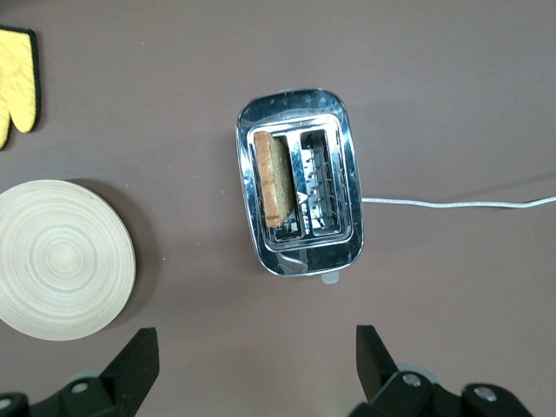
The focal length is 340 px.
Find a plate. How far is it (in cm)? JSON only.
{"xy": [62, 258], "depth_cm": 63.2}
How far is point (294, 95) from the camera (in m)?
0.434
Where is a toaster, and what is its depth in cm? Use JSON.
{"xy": [300, 182], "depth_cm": 45.0}
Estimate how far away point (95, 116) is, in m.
0.620
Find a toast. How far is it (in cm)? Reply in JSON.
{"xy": [272, 179], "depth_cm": 35.7}
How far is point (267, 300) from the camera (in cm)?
64.8
